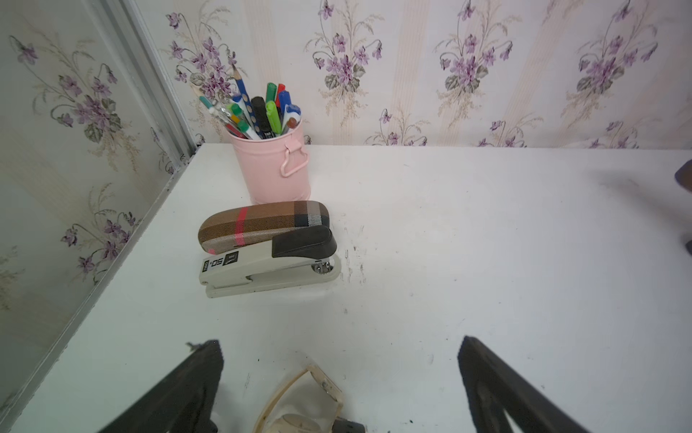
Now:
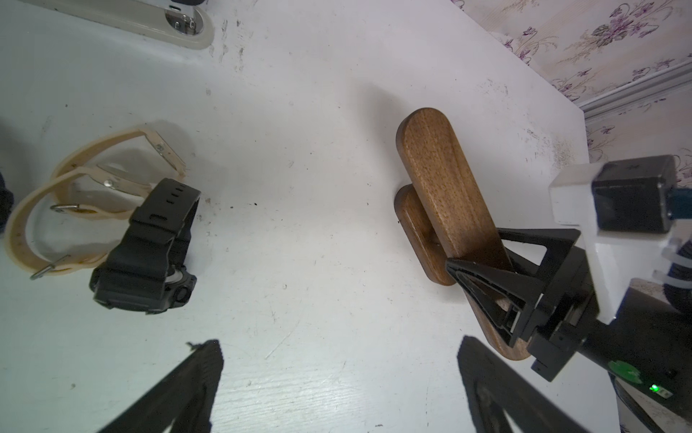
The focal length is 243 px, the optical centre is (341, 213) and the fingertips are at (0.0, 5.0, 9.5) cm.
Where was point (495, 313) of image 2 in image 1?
out of view
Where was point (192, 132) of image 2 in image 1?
[340, 353]
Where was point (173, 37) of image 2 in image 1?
[317, 279]
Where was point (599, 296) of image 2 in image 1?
out of view
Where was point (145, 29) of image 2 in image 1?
[300, 282]
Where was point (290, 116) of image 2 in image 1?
[413, 306]
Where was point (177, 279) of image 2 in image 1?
out of view
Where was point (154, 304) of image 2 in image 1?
out of view
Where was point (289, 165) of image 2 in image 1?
[430, 360]
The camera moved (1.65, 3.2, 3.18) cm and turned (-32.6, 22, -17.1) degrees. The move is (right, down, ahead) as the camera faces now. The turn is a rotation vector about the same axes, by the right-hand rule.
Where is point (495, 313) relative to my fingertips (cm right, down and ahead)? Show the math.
Match in image 1: out of view, so can't triangulate
Depth ~ 21.2 cm
Right of the camera ~ 13.5 cm
Down from the camera ~ 8.2 cm
From the fingertips = (right, down, depth) - fingertips = (13.5, 8.2, 21.2) - (0.0, 5.0, 9.5) = (13.5, 3.2, 11.7) cm
Would closing now pinch that exact spot? no
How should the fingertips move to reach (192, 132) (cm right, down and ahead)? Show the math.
Match in image 1: (340, 353)
Lens distortion: small, but non-square pixels can throw off triangulation
Depth ~ 20.8 cm
Right of the camera ~ -12.8 cm
Down from the camera ~ -6.5 cm
From the fingertips = (right, down, depth) - fingertips = (-12.8, -6.5, 20.8) - (0.0, 5.0, 9.5) = (-12.8, -11.5, 11.3) cm
Would closing now pinch that exact spot? no
